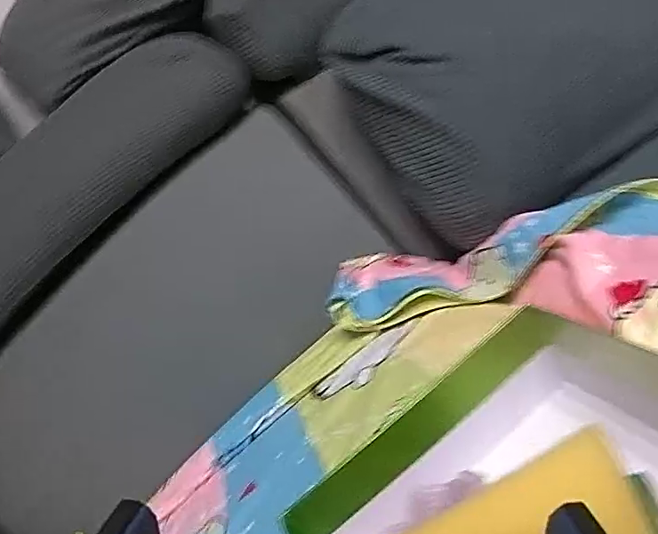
**Looking at this photo, what's the depth of the point at (518, 261)? [cm] Roughly is fine.**
51 cm

**Work out how far the point at (518, 261) is from the point at (123, 189). [cm] Roughly is fine.**
50 cm

**Estimate depth: the point at (447, 89). [cm] Roughly is fine.**
56 cm

**Answer this for the image: the point at (394, 19) closer to the camera than the point at (123, 189)? (yes/no)**
Yes

